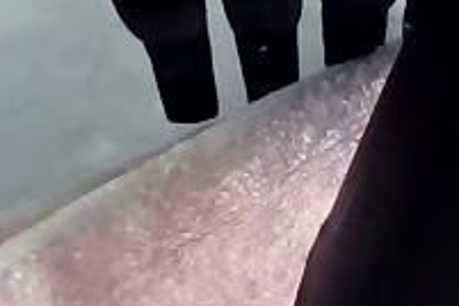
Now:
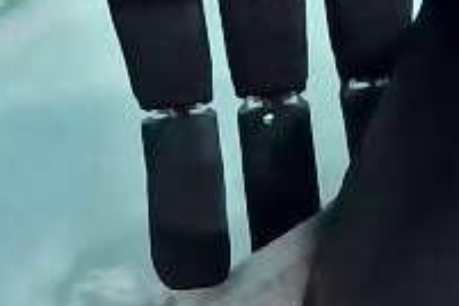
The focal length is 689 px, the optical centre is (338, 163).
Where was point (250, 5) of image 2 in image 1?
on the gripper
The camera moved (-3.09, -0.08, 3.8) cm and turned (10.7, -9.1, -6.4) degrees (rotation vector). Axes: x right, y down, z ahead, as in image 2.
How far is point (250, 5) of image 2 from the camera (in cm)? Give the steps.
In image 1: it moves with the camera, so can't triangulate
Depth ≈ 11.9 cm
